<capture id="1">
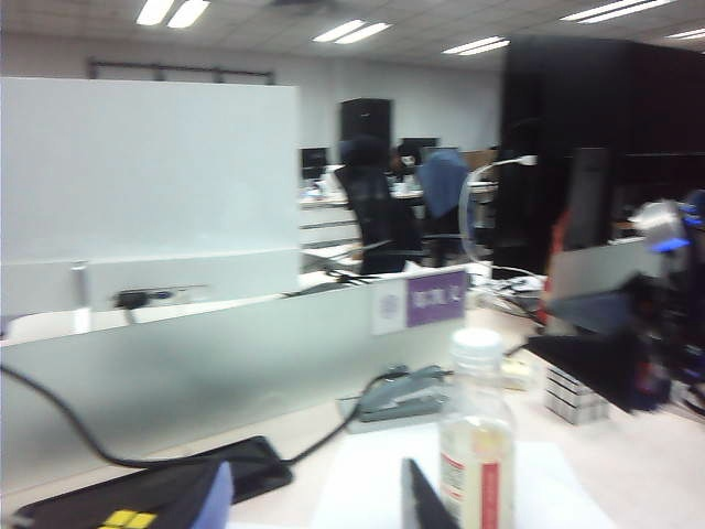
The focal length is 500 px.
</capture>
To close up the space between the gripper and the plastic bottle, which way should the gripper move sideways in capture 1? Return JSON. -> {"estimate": "right"}
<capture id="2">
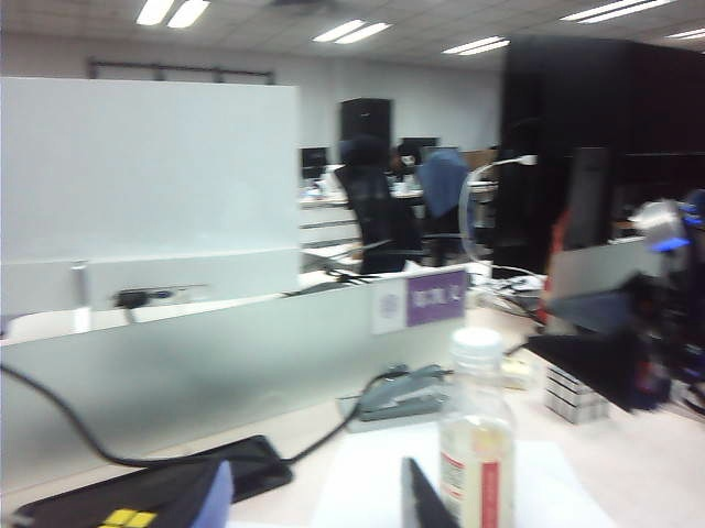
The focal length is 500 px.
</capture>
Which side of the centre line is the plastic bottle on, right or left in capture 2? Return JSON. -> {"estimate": "right"}
